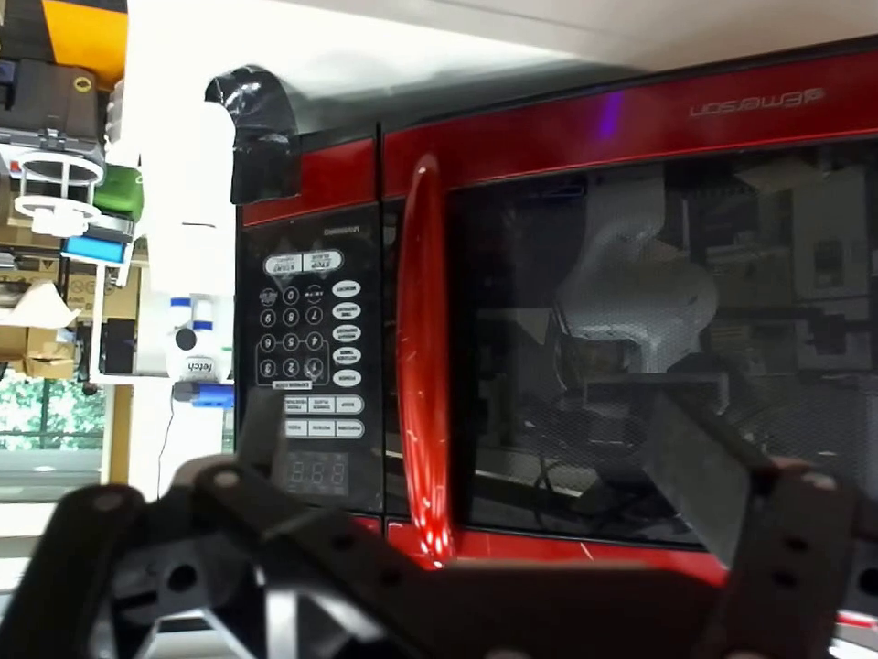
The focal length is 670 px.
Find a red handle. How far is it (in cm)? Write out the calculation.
Position in the image: (423, 366)
Endpoints: (418, 160), (428, 556)
Size in pixels = sqrt((428 - 418)^2 + (556 - 160)^2) = 396 px
Physical size ≈ 20.8 cm
Distance from the camera = focal length * physical size / size in pixels = 670 * 20.8 / 396 = 35.2 cm
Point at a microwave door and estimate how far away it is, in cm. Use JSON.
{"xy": [639, 319], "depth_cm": 33.2}
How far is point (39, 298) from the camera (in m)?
3.504
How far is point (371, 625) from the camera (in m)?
0.079
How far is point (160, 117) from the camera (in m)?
0.461
